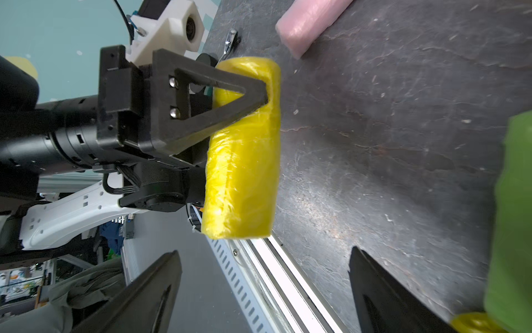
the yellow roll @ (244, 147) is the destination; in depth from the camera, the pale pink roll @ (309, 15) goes closer
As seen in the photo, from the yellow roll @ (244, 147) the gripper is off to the right.
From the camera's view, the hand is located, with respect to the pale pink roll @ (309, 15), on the left.
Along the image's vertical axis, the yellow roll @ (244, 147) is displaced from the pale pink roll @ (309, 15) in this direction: down.
